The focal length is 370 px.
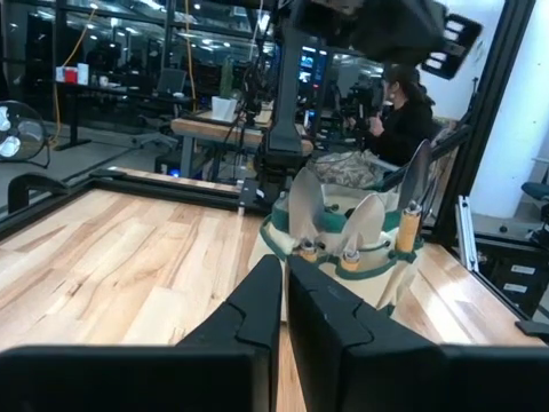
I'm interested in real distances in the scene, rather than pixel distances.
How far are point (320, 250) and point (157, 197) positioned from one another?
0.54 metres

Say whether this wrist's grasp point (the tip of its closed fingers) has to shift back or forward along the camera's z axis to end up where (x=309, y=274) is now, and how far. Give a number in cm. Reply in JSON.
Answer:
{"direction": "back", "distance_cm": 2.1}

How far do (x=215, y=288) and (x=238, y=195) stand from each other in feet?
1.36

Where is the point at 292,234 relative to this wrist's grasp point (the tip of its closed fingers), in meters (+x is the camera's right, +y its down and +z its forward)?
(0.014, 0.008, 0.270)

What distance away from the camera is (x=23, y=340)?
33.9 cm

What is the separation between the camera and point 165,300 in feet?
1.46

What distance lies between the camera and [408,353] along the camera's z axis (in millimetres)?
40

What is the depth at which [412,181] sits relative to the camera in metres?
0.39

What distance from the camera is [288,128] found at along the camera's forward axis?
29.32 inches

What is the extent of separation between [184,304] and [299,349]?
0.39 meters

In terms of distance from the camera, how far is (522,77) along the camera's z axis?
3551mm

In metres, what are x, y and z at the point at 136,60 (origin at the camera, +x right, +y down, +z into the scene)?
(-1.595, -1.684, 4.184)

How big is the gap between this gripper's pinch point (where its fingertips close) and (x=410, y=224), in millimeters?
307

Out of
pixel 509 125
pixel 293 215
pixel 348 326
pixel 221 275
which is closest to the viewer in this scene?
pixel 348 326

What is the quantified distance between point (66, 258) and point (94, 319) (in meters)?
0.15

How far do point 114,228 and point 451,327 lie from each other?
53.8cm

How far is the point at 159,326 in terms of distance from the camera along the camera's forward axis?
399 millimetres

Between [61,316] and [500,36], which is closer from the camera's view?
[61,316]

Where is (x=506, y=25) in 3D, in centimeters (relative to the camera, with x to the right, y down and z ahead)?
(40.9, -31.9, 68.2)

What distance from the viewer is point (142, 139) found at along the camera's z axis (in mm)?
4421

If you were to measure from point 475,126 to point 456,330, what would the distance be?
41.5 centimetres

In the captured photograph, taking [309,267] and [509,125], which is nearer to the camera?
[309,267]

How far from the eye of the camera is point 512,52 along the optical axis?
68.8cm

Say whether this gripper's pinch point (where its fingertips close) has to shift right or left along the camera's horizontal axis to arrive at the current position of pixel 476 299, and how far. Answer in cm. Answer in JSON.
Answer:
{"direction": "right", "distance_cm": 31.8}

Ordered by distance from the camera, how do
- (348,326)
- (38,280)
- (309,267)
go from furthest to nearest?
(38,280), (309,267), (348,326)

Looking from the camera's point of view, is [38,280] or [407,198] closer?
[407,198]

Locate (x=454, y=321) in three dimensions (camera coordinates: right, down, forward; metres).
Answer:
(0.249, 0.160, 0.526)
